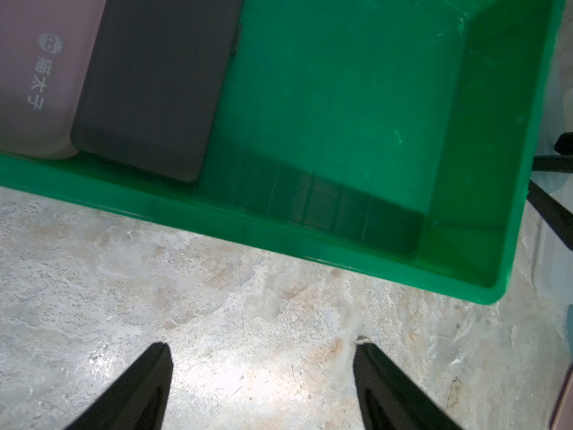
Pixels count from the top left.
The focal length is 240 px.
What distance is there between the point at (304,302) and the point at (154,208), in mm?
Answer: Close to 136mm.
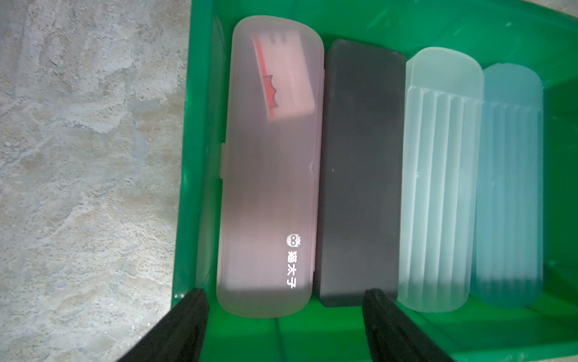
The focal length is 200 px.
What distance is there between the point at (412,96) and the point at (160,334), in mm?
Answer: Close to 217mm.
